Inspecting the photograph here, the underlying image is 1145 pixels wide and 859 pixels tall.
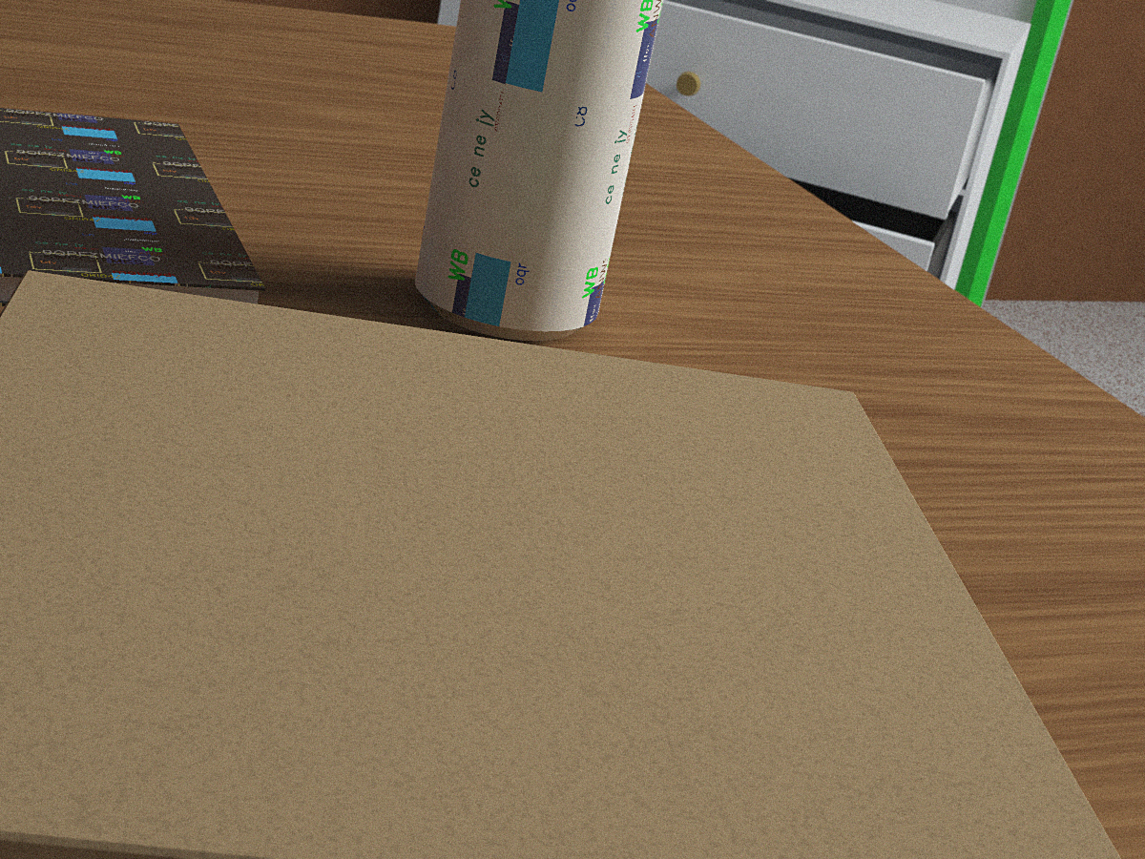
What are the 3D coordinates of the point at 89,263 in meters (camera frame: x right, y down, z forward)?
(-0.151, -0.052, 0.561)

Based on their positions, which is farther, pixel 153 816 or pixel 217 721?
pixel 217 721

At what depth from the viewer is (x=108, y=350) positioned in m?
0.38

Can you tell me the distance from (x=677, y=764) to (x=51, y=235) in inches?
14.66

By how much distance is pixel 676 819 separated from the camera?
0.26m

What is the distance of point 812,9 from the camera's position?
2.12 metres

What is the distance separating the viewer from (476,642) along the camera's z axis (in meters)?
0.30

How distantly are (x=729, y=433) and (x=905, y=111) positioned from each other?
162.4cm

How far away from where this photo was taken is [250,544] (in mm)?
313

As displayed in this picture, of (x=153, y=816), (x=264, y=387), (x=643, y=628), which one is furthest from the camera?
(x=264, y=387)

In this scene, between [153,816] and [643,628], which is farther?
[643,628]

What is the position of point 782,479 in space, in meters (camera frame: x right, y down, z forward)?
(0.045, 0.011, 0.383)

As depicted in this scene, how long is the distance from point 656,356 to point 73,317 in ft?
0.85

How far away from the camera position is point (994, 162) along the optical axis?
131.08 inches

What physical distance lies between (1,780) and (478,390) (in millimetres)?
174

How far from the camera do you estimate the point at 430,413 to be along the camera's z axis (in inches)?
14.94

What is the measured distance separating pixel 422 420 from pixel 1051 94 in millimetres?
3799

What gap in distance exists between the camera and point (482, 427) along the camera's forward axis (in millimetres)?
378

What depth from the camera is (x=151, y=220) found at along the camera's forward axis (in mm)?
609

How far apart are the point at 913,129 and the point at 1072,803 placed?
5.706ft

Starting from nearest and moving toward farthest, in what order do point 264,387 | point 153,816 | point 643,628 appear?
point 153,816 → point 643,628 → point 264,387

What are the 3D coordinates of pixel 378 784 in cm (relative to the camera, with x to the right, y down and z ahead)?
(-2.8, 5.1, 25.6)
